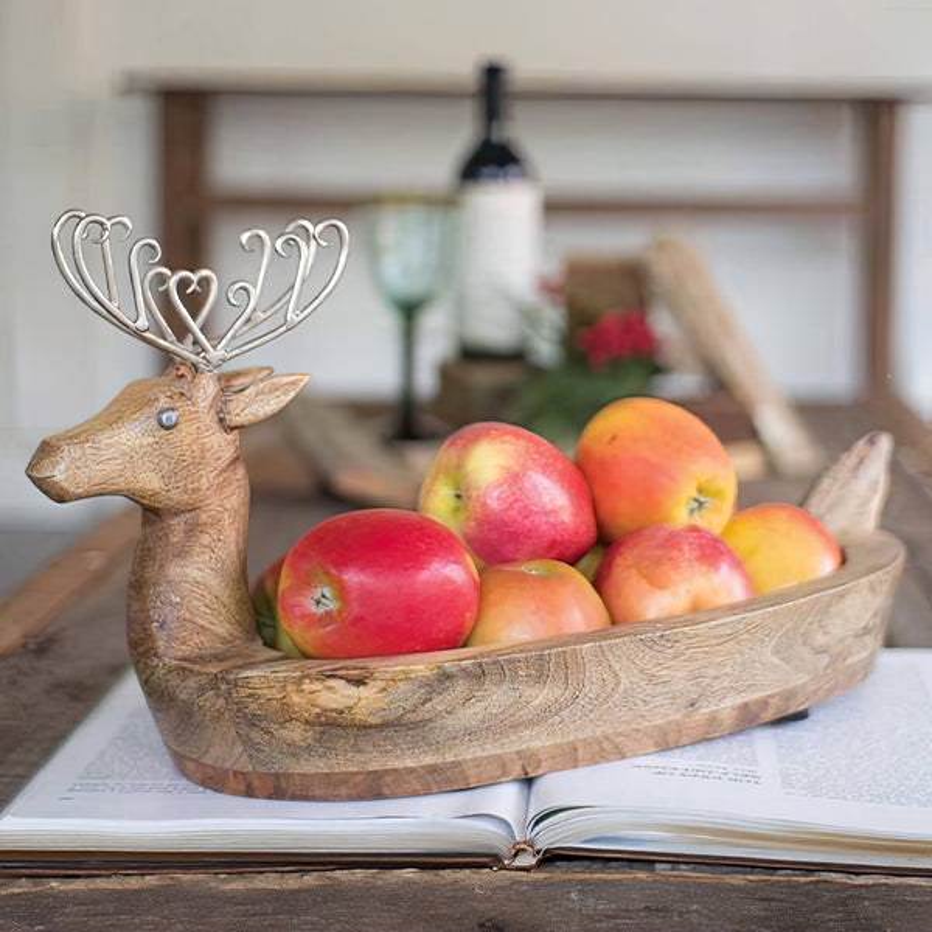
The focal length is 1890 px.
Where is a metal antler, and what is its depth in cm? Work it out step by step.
Position in the image: (191, 285)
Edge pixels: (61, 272), (325, 297)
Span in the image = sqrt((325 - 61)^2 + (297 - 272)^2) = 265 px
Real span: about 13.1 cm
Depth = focal length * real span / span in the image = 1890 * 13.1 / 265 = 93.4 cm
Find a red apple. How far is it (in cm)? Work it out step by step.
Position in the image: (378, 586)
Edge pixels: (278, 592), (477, 580)
Span in the image = sqrt((477 - 278)^2 + (592 - 580)^2) = 199 px
Real span: about 9.7 cm
Depth = focal length * real span / span in the image = 1890 * 9.7 / 199 = 92.1 cm
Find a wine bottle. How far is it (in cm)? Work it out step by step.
Position in the image: (497, 233)
Edge pixels: (494, 354), (497, 66)
Span in the image = sqrt((497 - 494)^2 + (354 - 66)^2) = 288 px
Real span: about 25.8 cm
Depth = focal length * real span / span in the image = 1890 * 25.8 / 288 = 169.3 cm
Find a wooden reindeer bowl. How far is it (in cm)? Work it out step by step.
Position in the image: (445, 690)
Edge pixels: (28, 472), (861, 678)
Span in the image = sqrt((861 - 28)^2 + (678 - 472)^2) = 858 px
Real span: about 42.2 cm
Depth = focal length * real span / span in the image = 1890 * 42.2 / 858 = 93.0 cm
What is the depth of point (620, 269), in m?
1.841
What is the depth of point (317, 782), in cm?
92.1
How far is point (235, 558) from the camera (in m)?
0.958
